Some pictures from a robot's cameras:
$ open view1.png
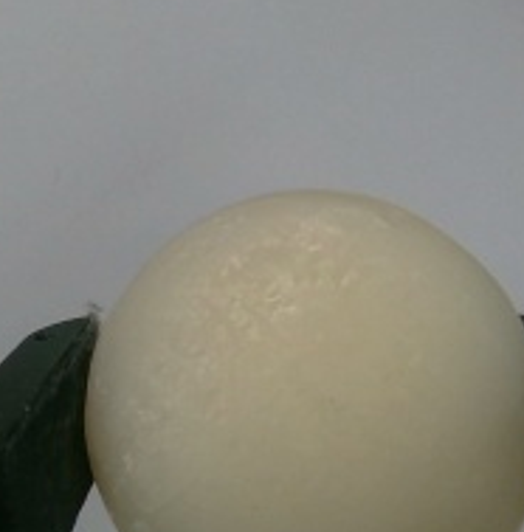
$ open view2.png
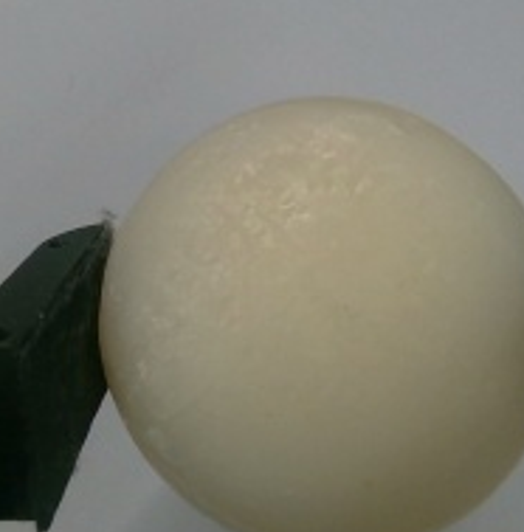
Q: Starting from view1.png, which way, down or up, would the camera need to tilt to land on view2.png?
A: down
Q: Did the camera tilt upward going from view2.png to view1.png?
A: yes
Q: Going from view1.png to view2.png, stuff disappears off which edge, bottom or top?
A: top
